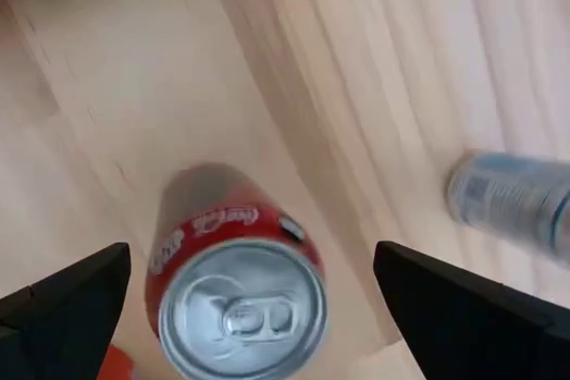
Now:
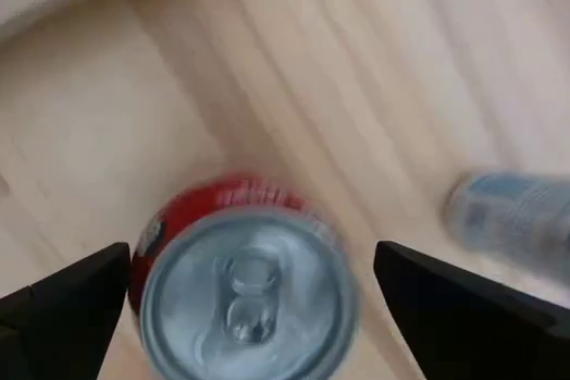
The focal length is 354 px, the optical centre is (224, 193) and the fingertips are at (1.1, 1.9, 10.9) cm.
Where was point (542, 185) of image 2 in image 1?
[535, 167]
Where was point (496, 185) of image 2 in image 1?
[496, 165]
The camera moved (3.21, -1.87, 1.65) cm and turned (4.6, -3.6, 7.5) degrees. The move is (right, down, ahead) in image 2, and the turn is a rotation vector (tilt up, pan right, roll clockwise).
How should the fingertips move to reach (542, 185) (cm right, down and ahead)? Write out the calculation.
Same point in image 1: (535, 167)
Lens distortion: small
Corrected for the turn = (535, 167) rotated by (-4.6, 3.6, -7.5) degrees = (569, 151)
Shift in y = 151 - 185 = -34 px
Pixels from centre = 151 - 193 = -42 px
Depth = (focal length * move down - pixels from centre * move ahead) / shift = (354 * (-1.87) - (-42) * 1.65) / (-34) = (-661.98 - (-69.3)) / (-34) = -592.68 / (-34) = 17.4 cm
Right of the camera: about 15.8 cm
Down from the camera: about -0.4 cm
Offset = (right, down, depth) - fingertips = (15.8, -0.4, 17.4) - (1.1, 1.9, 10.9) = (14.7, -2.3, 6.5) cm
If I closed now, would that point be between the fingertips? no
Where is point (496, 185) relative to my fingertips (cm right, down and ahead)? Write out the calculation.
Same point in image 1: (496, 165)
Lens distortion: small
Corrected for the turn = (496, 165) rotated by (-4.6, 3.6, -7.5) degrees = (526, 154)
Shift in y = 154 - 185 = -31 px
Pixels from centre = 154 - 193 = -39 px
Depth = (focal length * move down - pixels from centre * move ahead) / shift = (354 * (-1.87) - (-39) * 1.65) / (-31) = (-661.98 - (-64.35)) / (-31) = -597.63 / (-31) = 19.3 cm
Right of the camera: about 15.0 cm
Down from the camera: about -0.4 cm
Offset = (right, down, depth) - fingertips = (15.0, -0.4, 19.3) - (1.1, 1.9, 10.9) = (13.9, -2.3, 8.4) cm
If I closed now, would that point be between the fingertips? no
